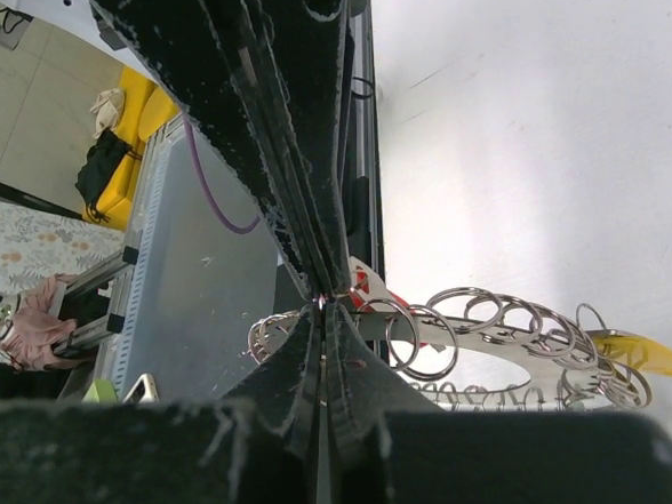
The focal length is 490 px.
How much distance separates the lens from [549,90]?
0.40 metres

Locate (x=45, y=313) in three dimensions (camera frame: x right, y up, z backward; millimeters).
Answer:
(-563, -119, -939)

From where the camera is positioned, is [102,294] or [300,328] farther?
[102,294]

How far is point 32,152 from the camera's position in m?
2.43

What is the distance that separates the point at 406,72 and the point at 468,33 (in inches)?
2.93

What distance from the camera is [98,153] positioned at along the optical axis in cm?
245.5

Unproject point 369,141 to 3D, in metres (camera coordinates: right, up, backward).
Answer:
(0.036, 0.119, -0.530)

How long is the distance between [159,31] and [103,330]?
2.651ft

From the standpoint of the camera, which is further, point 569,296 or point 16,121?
point 16,121

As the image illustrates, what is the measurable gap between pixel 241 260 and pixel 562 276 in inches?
15.53

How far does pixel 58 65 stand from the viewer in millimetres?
2605

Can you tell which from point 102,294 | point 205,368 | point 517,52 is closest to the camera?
point 517,52

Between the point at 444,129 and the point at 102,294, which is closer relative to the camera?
the point at 444,129

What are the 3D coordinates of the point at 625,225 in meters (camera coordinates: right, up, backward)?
(0.191, 0.017, -0.326)

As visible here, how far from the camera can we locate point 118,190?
7.550 feet

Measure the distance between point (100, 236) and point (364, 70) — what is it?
2.22 metres

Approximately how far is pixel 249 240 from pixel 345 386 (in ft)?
1.82

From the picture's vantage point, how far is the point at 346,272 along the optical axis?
0.14 metres

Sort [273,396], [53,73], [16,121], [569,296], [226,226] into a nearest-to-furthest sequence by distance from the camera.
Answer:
[273,396]
[569,296]
[226,226]
[16,121]
[53,73]

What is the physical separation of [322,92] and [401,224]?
367 millimetres

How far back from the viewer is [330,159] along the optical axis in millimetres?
111

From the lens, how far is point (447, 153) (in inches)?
17.88

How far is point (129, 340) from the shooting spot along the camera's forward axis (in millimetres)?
759
